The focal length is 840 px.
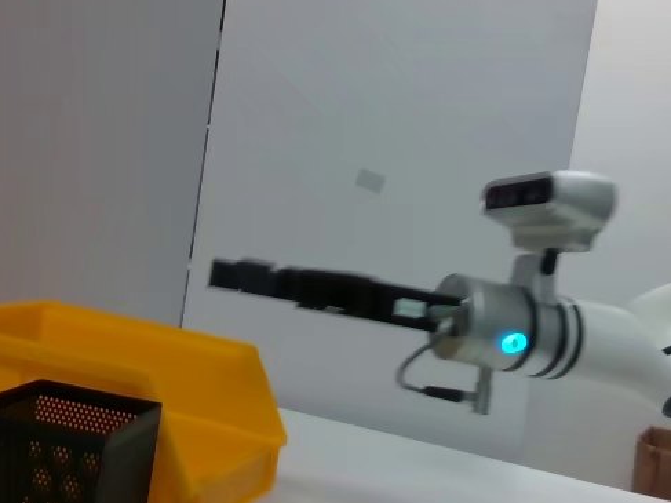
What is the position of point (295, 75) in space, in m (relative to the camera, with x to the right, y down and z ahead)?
(-0.045, -0.198, 0.945)

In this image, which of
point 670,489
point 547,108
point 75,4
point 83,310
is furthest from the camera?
point 670,489

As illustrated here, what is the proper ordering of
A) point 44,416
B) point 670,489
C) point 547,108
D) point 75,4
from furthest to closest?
1. point 670,489
2. point 547,108
3. point 75,4
4. point 44,416

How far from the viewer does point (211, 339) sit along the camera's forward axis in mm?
603

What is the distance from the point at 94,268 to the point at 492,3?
48.8 cm

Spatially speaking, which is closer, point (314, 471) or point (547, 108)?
point (314, 471)

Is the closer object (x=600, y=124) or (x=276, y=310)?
(x=276, y=310)

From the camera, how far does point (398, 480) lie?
738mm

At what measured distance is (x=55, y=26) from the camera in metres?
0.69

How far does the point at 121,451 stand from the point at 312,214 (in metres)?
0.57

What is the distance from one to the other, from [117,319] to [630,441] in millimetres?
2365

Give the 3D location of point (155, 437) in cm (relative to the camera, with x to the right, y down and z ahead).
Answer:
(-9.5, 9.9, 44.0)

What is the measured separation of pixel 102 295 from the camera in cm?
81.9

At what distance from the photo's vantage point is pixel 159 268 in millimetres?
915

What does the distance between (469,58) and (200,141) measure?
31.1cm

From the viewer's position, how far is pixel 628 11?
2.58 meters

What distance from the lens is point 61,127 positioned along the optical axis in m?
0.72

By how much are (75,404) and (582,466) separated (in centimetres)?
249.9

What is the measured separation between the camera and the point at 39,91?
684mm

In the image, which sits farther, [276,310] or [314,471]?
[276,310]

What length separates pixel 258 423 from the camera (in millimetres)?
586

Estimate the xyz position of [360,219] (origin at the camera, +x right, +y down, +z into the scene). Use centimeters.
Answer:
(2.7, -3.5, 93.0)

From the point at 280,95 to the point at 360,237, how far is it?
0.606 feet
